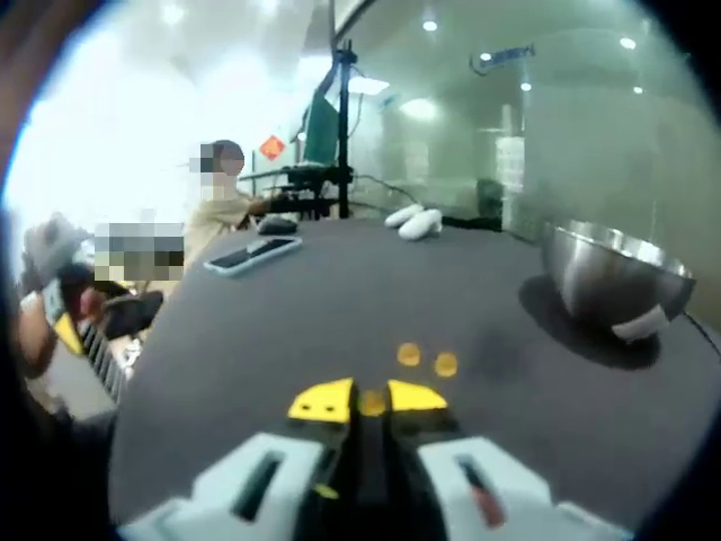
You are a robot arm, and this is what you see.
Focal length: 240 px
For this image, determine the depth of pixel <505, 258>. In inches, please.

14.1 inches

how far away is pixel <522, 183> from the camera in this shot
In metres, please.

0.499 metres

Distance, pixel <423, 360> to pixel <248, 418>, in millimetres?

113 millimetres

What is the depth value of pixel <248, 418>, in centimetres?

9.6 centimetres

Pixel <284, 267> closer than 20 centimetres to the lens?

Nope

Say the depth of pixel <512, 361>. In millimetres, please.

136 millimetres

